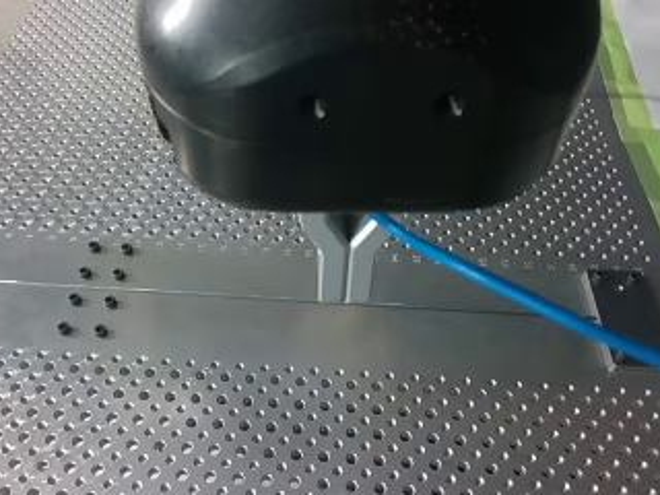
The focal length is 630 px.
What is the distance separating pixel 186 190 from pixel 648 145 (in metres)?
0.503

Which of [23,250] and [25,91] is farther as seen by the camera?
[25,91]

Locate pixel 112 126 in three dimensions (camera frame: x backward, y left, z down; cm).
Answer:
(-68.9, 24.1, -13.4)

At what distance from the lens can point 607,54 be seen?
0.831 m

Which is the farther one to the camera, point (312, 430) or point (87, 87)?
point (87, 87)

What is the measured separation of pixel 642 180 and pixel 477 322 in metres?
0.272

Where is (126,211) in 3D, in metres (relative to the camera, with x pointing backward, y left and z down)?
(-0.606, 0.199, -0.035)

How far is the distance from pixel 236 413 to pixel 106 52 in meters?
0.528

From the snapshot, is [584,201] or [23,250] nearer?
[23,250]

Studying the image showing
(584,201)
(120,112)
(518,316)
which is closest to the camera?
(518,316)

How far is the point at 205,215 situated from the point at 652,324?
41.1cm

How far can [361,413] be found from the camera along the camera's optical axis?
1.569 feet

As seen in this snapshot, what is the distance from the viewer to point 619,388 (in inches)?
20.00

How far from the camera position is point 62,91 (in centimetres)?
72.7

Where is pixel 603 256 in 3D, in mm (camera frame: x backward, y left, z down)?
(-601, -254, 9)

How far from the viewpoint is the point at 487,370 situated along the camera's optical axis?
1.678ft

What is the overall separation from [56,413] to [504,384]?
0.348 metres

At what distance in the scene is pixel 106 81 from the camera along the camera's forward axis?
2.444ft

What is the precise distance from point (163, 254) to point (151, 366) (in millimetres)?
118

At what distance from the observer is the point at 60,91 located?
2.383 ft

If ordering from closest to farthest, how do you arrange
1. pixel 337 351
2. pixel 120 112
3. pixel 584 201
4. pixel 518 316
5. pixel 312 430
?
pixel 312 430 < pixel 337 351 < pixel 518 316 < pixel 584 201 < pixel 120 112

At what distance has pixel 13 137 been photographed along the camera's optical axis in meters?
0.668

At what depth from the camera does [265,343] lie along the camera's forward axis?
51.4 centimetres
